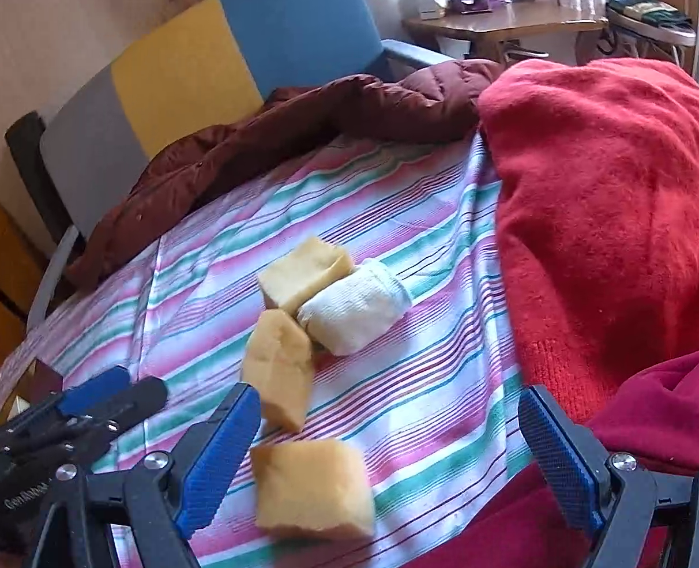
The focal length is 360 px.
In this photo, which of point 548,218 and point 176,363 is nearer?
point 548,218

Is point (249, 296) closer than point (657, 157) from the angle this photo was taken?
No

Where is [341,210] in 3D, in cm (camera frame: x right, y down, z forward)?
(-1.0, -8.2, 38.8)

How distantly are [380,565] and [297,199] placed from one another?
382 mm

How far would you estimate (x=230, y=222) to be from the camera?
44.7 centimetres

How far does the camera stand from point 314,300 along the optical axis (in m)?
0.258

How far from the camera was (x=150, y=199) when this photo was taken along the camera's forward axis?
1.536 feet

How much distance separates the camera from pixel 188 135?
1.895ft

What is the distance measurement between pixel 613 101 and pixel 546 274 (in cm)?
18.6

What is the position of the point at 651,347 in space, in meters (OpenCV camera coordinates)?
(0.180, 0.039, 0.153)

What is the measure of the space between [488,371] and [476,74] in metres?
0.429

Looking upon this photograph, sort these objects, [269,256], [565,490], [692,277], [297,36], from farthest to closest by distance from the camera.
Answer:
1. [297,36]
2. [269,256]
3. [692,277]
4. [565,490]

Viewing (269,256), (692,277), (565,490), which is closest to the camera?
(565,490)

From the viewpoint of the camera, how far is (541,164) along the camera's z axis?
0.818 ft

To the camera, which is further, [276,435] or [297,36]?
[297,36]

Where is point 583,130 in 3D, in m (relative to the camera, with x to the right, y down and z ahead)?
(0.189, -0.129, 0.224)

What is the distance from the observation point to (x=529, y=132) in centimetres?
27.0

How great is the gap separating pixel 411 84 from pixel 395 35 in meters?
0.964

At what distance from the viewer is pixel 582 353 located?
18.2 centimetres

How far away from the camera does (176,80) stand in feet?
2.585

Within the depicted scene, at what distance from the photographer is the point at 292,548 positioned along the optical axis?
178 mm

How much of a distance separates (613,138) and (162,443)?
453 mm

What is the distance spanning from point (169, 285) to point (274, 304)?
0.686 ft
